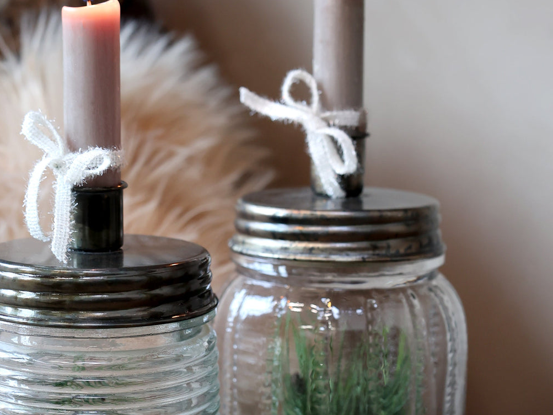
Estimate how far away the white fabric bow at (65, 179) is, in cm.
44.6
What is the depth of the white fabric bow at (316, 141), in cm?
54.5
